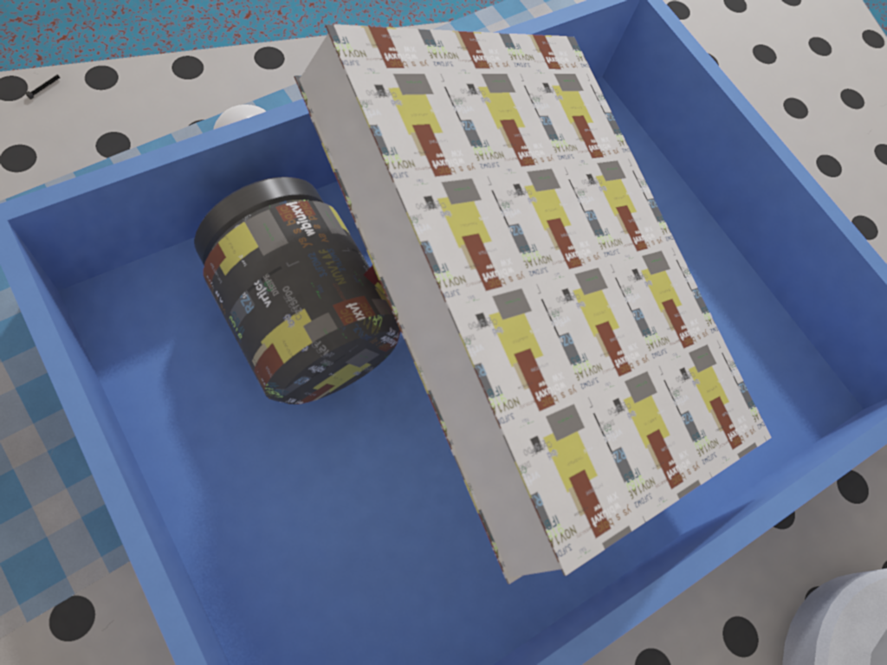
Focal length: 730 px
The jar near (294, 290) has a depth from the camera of 33.6 cm.
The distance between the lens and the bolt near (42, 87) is 44.6 cm.
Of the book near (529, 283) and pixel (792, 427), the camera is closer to the book near (529, 283).
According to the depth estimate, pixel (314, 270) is 34.1 cm from the camera.
